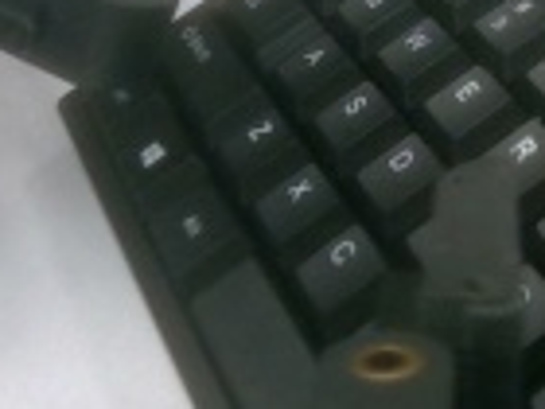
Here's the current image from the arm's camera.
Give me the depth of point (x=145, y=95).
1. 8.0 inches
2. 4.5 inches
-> 1
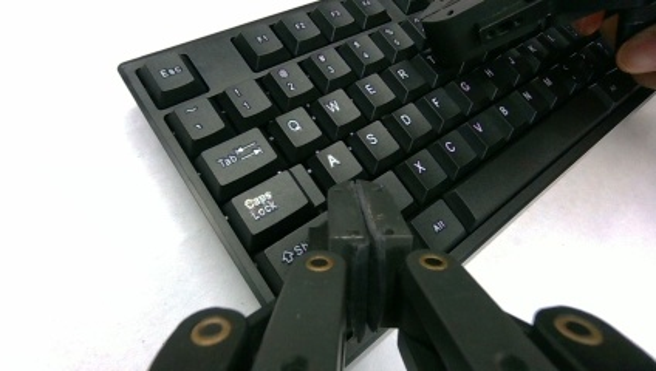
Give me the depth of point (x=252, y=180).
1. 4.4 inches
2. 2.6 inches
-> 1
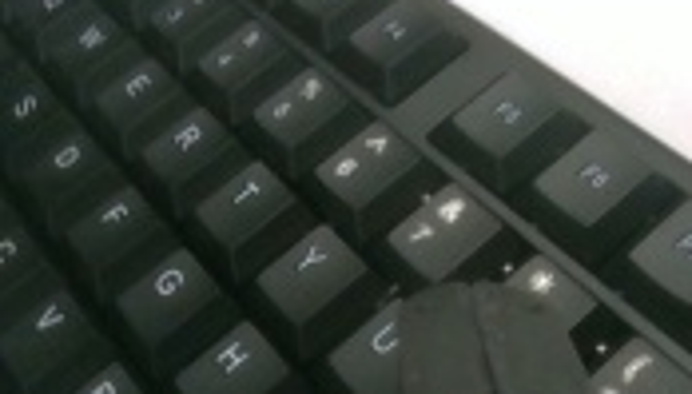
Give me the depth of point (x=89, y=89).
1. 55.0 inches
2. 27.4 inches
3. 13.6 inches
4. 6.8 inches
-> 4
